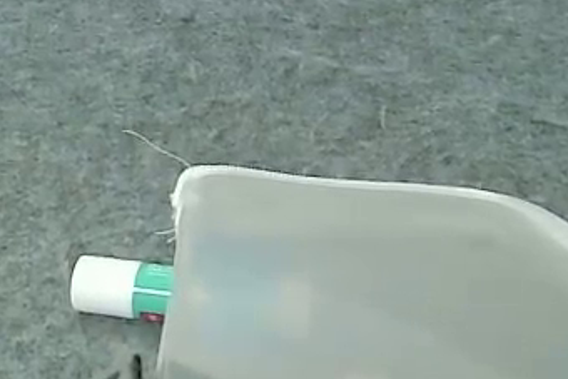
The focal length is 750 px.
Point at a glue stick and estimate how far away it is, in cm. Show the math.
Location: (117, 288)
Endpoints: (117, 317), (125, 260)
Size in the image = √((125 − 117)² + (317 − 260)²) = 58 px
Actual size ≈ 1.8 cm
Depth = focal length × actual size ÷ size in the image = 750 × 1.8 ÷ 58 = 23.3 cm
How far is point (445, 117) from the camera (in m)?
0.28
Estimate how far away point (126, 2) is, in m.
0.32
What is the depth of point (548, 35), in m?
0.29
